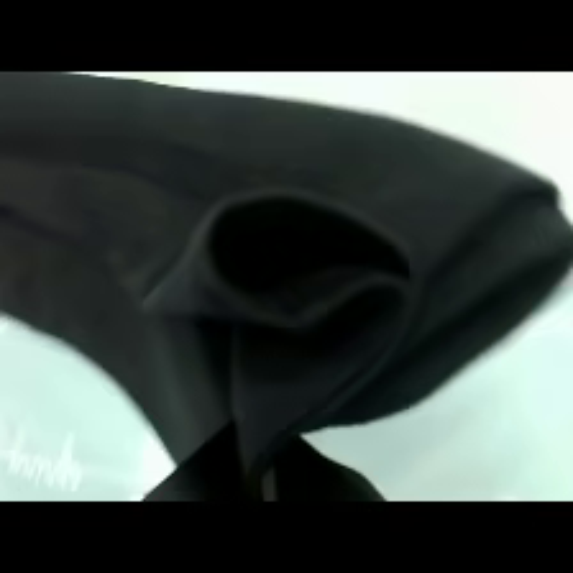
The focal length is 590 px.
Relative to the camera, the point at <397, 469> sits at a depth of 29.8 cm.
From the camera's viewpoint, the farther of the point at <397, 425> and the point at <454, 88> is the point at <397, 425>.
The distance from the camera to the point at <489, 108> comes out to 24.0 cm.
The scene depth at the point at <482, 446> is 27.2 cm.
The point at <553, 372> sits 24.7 cm from the camera.
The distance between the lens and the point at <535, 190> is 23.7 cm.
